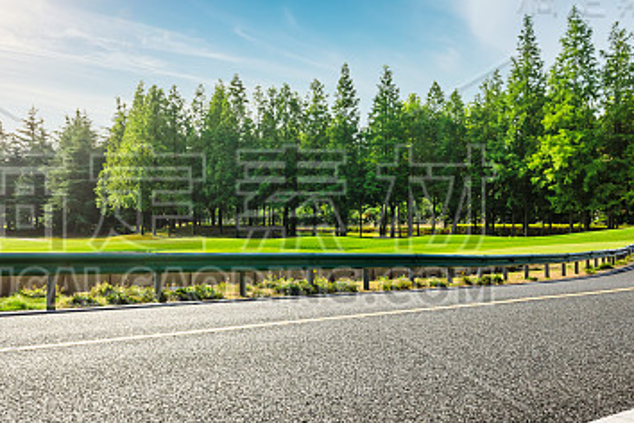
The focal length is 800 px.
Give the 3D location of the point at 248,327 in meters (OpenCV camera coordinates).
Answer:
(-0.75, 1.23, 8.43)

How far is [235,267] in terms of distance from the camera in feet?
42.4

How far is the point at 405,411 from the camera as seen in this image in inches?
191

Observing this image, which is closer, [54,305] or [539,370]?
[539,370]

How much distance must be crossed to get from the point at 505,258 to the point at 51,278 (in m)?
12.2

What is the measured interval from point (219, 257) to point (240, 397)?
789 centimetres

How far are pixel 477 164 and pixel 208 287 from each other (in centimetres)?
6555

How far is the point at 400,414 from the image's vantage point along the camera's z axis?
15.6 ft

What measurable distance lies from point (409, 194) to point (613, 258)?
49326mm

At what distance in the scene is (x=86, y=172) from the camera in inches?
2878

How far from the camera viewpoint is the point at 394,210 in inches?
3187

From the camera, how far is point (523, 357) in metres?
6.93

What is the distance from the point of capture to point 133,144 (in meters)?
66.5

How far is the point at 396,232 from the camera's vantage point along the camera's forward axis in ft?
265

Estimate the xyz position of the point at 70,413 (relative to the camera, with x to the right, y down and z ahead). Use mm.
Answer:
(-1408, 1153, 4393)

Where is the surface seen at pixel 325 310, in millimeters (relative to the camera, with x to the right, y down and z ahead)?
(75, 1281, 10311)

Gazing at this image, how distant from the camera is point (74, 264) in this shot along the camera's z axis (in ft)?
36.6

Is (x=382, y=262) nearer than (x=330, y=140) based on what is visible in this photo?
Yes

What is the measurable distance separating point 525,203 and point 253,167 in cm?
2450

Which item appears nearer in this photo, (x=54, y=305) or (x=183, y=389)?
(x=183, y=389)

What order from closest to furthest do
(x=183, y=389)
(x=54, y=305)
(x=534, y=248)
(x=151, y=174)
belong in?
(x=183, y=389) → (x=54, y=305) → (x=534, y=248) → (x=151, y=174)

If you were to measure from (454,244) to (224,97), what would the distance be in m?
25.8

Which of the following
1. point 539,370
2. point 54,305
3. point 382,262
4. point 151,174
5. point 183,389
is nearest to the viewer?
point 183,389
